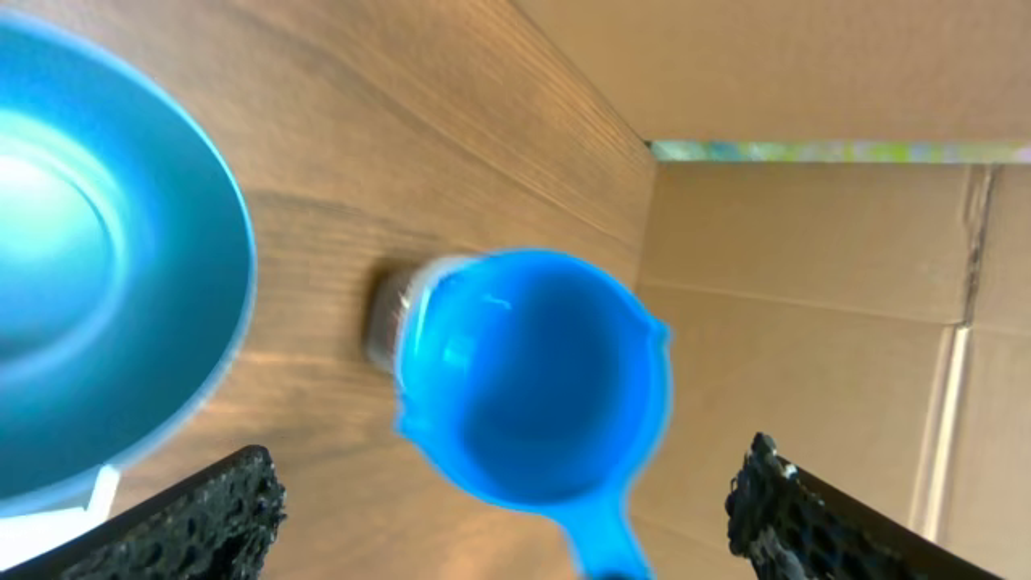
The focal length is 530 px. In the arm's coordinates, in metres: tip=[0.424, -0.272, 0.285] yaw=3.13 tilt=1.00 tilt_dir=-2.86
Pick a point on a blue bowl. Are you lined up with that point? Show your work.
Blue bowl: pixel (126, 239)
Where the gripper would land, going straight down: (35, 292)
Gap right in the picture ~ 0.037 m
Gap up in the picture ~ 0.022 m
Picture right, in the arm's axes = (cos(yaw), sin(yaw)) = (cos(3.13), sin(3.13)) = (-1.000, 0.012)
Picture up, in the arm's axes = (-sin(yaw), cos(yaw)) = (-0.012, -1.000)
Move = gap right * picture right + gap up * picture up = 0.037 * (-1.000, 0.012) + 0.022 * (-0.012, -1.000) = (-0.037, -0.022) m
New position = tip + move = (0.424, -0.272) + (-0.037, -0.022) = (0.387, -0.294) m
Length of the move = sqrt((-0.037)**2 + (-0.022)**2) = 0.043 m
Lined up (within 0.02 m)? 0.043 >= 0.02, so no
